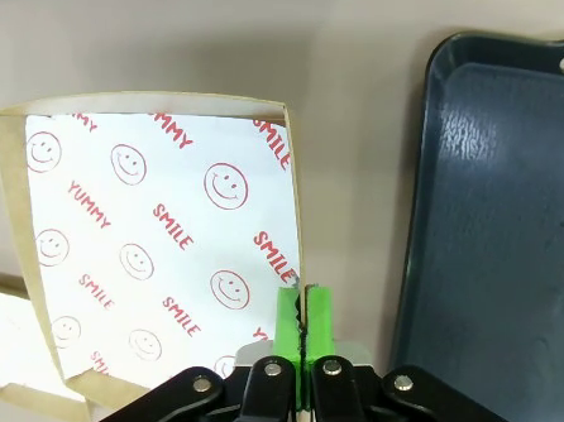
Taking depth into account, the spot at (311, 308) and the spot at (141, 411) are 5.9 centimeters apart.
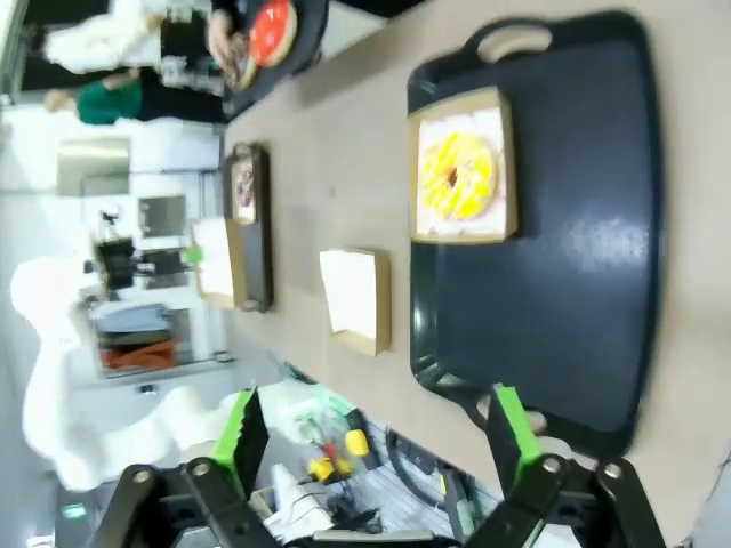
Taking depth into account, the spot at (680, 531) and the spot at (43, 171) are 501.9 centimeters apart.
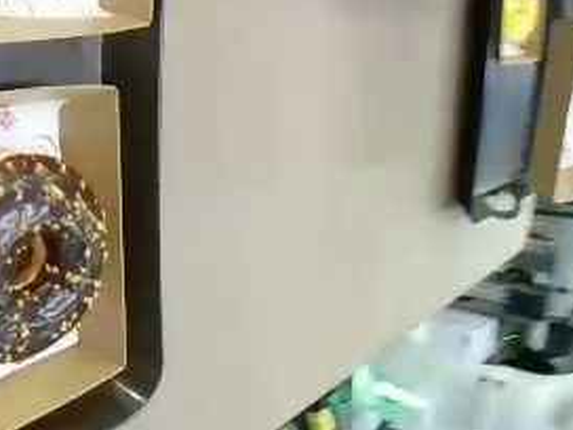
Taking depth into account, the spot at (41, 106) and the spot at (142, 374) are 15.9 centimeters apart.
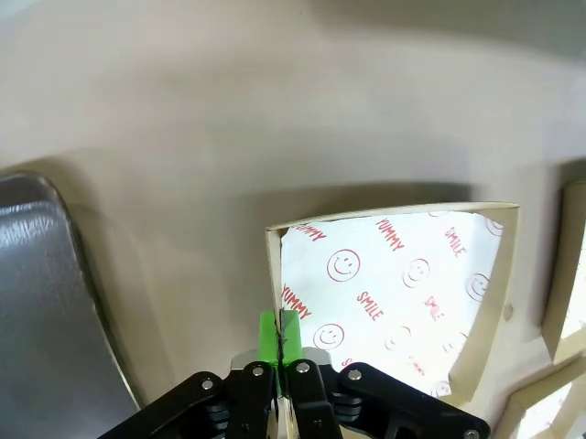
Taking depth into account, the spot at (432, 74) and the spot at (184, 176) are 13.3 centimeters apart.
